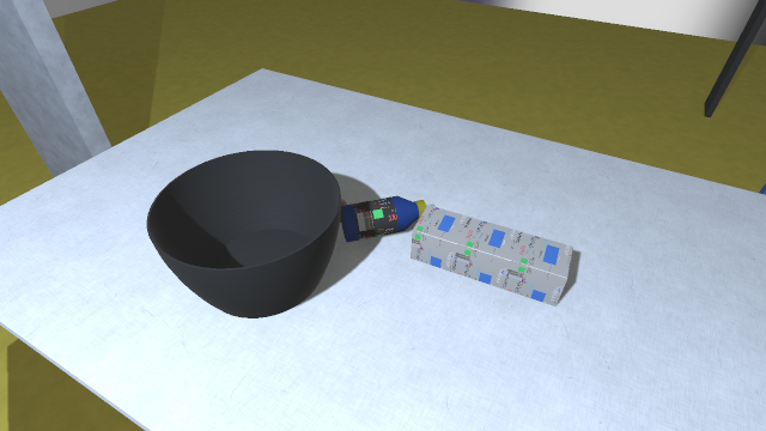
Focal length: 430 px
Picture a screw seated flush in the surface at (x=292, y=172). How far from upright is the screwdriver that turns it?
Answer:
82°
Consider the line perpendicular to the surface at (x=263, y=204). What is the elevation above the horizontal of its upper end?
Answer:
18°
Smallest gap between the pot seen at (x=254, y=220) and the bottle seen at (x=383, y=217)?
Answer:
2 centimeters
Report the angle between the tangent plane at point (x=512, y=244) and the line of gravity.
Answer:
90°
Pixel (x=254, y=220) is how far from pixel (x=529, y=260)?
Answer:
41 centimeters
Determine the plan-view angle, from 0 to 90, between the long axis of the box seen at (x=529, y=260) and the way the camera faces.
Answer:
65°
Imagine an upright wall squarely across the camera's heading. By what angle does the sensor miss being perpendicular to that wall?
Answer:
49°
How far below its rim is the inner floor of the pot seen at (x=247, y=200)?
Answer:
12 centimeters
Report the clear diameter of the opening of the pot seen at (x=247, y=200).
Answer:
23 centimeters
